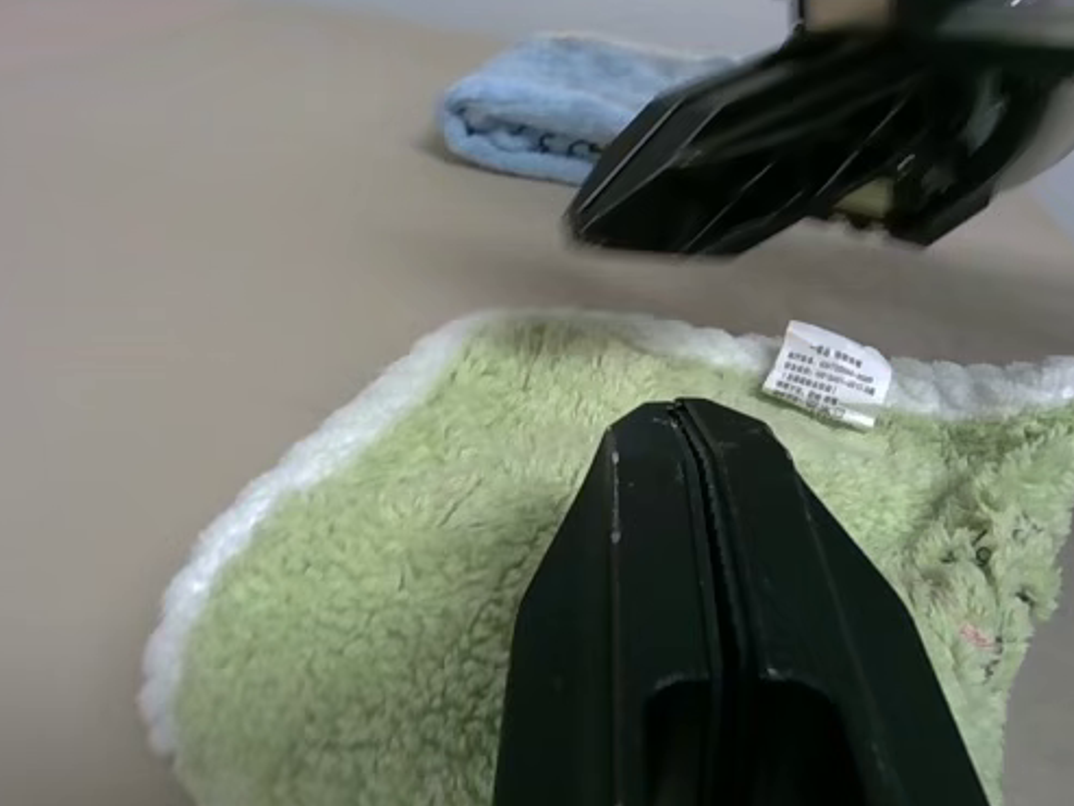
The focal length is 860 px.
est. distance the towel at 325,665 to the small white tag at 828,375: 5 in
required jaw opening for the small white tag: 1 in
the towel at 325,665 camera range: 4 in
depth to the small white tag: 7 in
